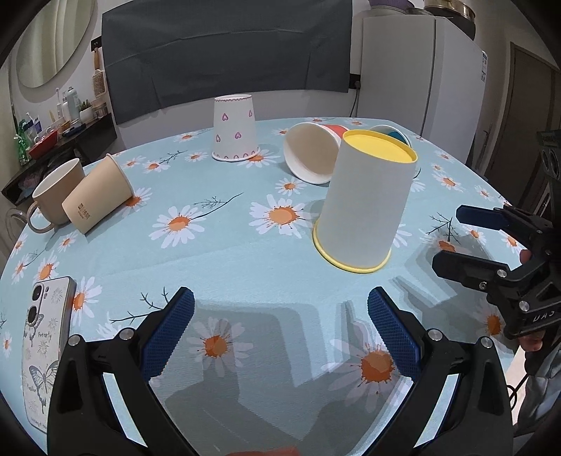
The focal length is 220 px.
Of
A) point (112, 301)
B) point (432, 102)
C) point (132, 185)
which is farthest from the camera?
point (432, 102)

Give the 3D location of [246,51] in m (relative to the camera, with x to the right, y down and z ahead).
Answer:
(-0.139, -0.743, 0.674)

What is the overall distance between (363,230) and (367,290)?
0.152 feet

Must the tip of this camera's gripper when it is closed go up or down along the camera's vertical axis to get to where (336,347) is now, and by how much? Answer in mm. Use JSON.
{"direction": "down", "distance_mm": 39}

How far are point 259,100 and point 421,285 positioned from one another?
0.97 metres

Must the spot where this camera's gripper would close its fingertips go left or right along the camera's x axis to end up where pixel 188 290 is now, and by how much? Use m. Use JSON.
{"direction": "left", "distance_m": 0.048}

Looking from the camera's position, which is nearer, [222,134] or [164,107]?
[222,134]

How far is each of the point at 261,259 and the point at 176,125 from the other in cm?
92.1

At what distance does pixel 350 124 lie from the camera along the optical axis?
46.0 cm

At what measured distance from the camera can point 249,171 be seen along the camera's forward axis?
27.3cm

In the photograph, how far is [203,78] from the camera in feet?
2.31

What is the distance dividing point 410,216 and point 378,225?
112 mm

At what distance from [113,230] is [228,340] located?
183 millimetres

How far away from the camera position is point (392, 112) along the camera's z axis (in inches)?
30.20

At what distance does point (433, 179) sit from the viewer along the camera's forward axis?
0.927 ft

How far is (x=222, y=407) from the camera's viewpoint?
0.09 m

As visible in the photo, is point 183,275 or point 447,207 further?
point 447,207

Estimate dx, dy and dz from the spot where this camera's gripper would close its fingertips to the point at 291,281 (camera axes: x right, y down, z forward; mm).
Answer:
(9, 4, 23)

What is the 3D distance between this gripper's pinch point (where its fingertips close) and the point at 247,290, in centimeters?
3.0

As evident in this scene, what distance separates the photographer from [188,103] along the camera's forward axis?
2.500ft

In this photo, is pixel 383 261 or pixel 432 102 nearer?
pixel 383 261

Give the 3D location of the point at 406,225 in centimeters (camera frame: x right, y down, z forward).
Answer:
(13.3, -0.4, 19.9)

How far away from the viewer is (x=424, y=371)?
0.148 feet

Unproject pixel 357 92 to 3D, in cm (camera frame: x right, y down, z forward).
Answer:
(41.0, -72.5, 93.0)

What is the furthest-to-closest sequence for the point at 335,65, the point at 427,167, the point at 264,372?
the point at 335,65
the point at 427,167
the point at 264,372

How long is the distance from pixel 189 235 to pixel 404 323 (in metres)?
0.18

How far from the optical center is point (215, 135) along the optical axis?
0.28 meters
